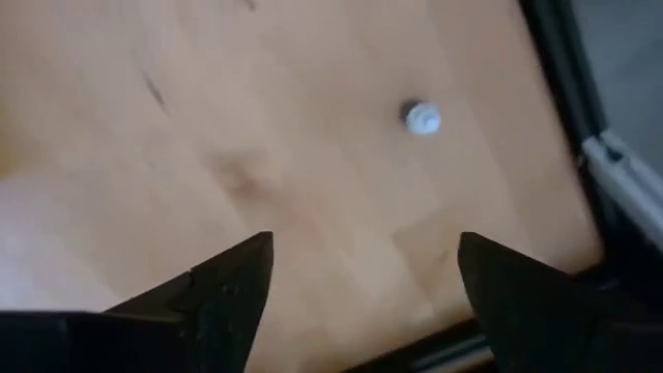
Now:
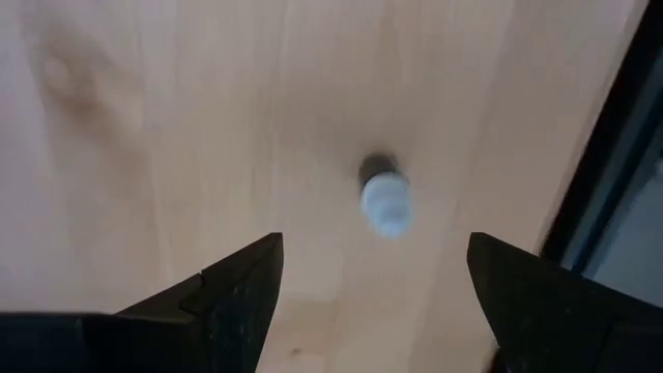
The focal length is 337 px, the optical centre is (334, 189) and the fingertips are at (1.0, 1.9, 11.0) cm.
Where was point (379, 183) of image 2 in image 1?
[414, 111]
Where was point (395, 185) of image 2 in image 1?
[423, 105]
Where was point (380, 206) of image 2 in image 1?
[420, 119]
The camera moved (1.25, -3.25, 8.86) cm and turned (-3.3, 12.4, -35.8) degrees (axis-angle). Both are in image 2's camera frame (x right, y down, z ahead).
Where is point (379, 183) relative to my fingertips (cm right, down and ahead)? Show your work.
In image 1: (414, 111)
Lens distortion: small
Corrected for the turn = (414, 111) rotated by (3.3, -12.4, 35.8) degrees = (380, 133)
Disparity in y = 133 − 183 = -50 px
Pixels from centre = 133 − 189 = -56 px
Depth = (focal length × move down − pixels from centre × move ahead) / disparity = (337 × (-3.25) − (-56) × 8.86) / (-50) = (-1095.25 − (-496.16)) / (-50) = -599.09 / (-50) = 12.0 cm
Right of the camera = (x − centre x) × depth / focal length = (379 − 334) × 12.0 / 337 = 1.6 cm
Down from the camera = (y − centre y) × depth / focal length = (183 − 189) × 12.0 / 337 = -0.2 cm
Offset = (right, down, depth) − fingertips = (1.6, -0.2, 12.0) − (1.0, 1.9, 11.0) = (0.6, -2.1, 1.0) cm
Would the fingertips close on that exact spot? no
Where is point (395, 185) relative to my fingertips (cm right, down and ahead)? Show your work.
In image 1: (423, 105)
Lens distortion: small
Corrected for the turn = (423, 105) rotated by (3.3, -12.4, 35.8) degrees = (390, 134)
Disparity in y = 134 − 185 = -51 px
Pixels from centre = 134 − 189 = -55 px
Depth = (focal length × move down − pixels from centre × move ahead) / disparity = (337 × (-3.25) − (-55) × 8.86) / (-51) = (-1095.25 − (-487.3)) / (-51) = -607.95 / (-51) = 11.9 cm
Right of the camera = (x − centre x) × depth / focal length = (395 − 334) × 11.9 / 337 = 2.2 cm
Down from the camera = (y − centre y) × depth / focal length = (185 − 189) × 11.9 / 337 = -0.1 cm
Offset = (right, down, depth) − fingertips = (2.2, -0.1, 11.9) − (1.0, 1.9, 11.0) = (1.2, -2.0, 0.9) cm
Would the fingertips close on that exact spot? no
